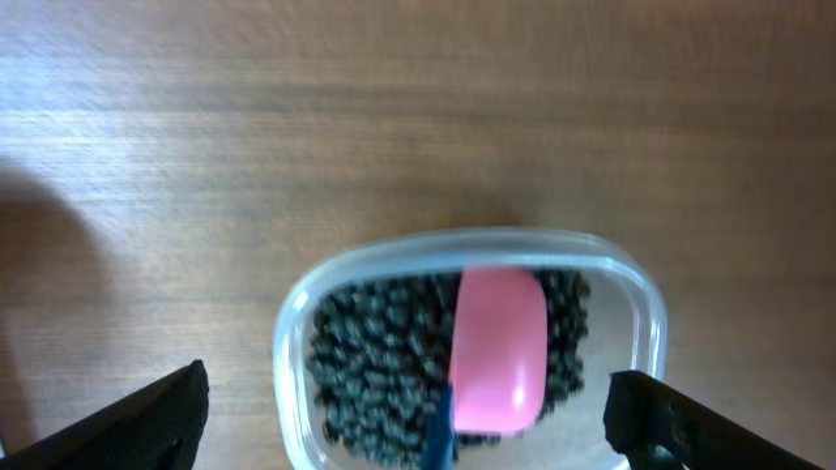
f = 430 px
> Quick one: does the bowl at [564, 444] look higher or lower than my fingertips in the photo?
In the photo, the bowl at [564, 444] appears lower than the fingertips.
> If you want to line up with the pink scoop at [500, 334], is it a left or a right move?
Right for the pink scoop at [500, 334].
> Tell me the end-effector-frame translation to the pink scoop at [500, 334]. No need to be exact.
Go 3 cm right, 4 cm down and 7 cm forward.
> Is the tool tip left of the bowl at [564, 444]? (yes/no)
Yes.
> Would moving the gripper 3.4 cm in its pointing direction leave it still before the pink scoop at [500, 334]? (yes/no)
Yes.
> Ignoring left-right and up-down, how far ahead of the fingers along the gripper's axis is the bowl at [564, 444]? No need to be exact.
About 12 cm along the axis.
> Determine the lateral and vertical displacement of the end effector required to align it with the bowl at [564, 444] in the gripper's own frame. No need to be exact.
In the gripper's own frame, pointing the fingers straight at the bowl at [564, 444] calls for a shift of 10 cm right and 16 cm down.
